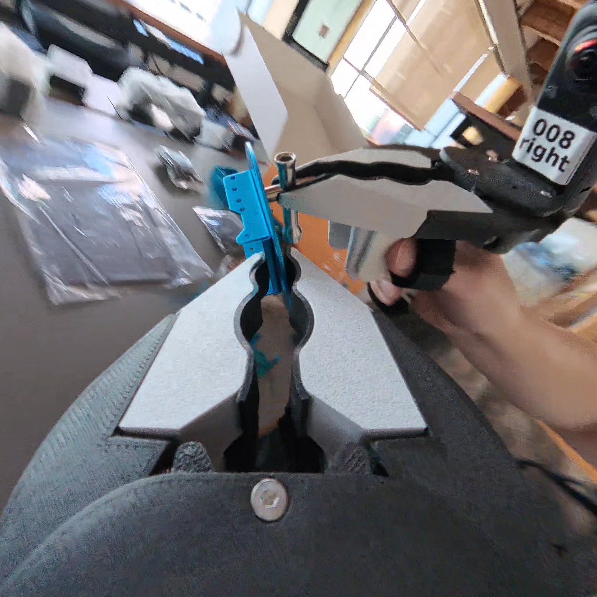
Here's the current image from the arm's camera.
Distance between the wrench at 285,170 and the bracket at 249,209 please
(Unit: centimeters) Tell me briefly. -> Best guess: 3.2 cm.
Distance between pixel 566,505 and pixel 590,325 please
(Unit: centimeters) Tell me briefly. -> Best guess: 176.5 cm.
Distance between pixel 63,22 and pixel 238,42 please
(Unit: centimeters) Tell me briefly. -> Best guess: 140.6 cm.
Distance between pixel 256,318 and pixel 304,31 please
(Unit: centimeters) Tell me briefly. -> Best guess: 409.7 cm.
